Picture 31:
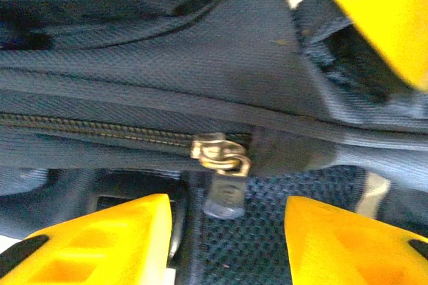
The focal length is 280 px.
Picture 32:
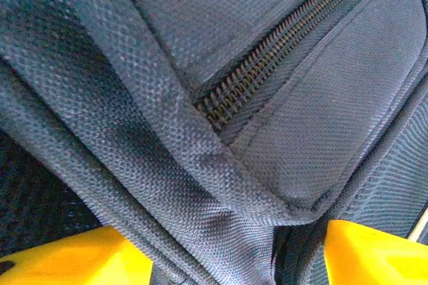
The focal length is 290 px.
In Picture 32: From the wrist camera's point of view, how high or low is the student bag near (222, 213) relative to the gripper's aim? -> Offset is 0.8 inches up.
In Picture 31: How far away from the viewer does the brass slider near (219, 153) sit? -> It's 3.7 inches away.
